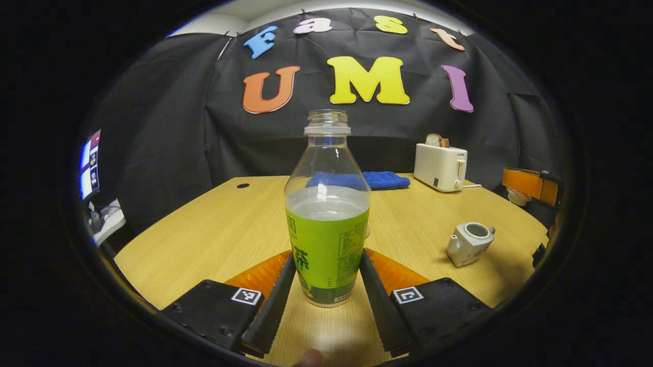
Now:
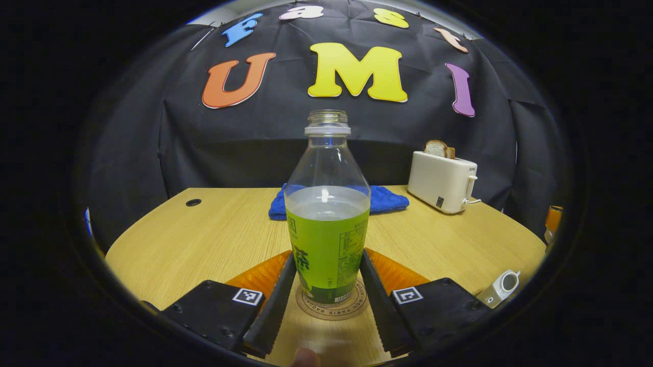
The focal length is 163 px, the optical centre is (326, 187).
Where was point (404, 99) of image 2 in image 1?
[407, 101]
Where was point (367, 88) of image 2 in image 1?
[376, 95]
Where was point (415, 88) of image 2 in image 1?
[416, 91]
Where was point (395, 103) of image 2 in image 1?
[400, 105]
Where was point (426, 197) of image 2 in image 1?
[425, 179]
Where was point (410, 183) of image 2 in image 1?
[415, 169]
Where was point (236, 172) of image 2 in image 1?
[277, 163]
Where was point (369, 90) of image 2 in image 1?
[378, 96]
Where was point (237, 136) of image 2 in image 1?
[277, 135]
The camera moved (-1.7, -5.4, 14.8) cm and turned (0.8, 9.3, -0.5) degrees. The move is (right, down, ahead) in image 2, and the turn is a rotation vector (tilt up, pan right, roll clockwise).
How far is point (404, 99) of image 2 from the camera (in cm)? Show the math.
In image 1: (407, 101)
Lens distortion: too large to triangulate
Estimated depth: about 45.1 cm
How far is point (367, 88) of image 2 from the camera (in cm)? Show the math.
In image 1: (376, 95)
Lens distortion: too large to triangulate
Estimated depth: about 44.1 cm
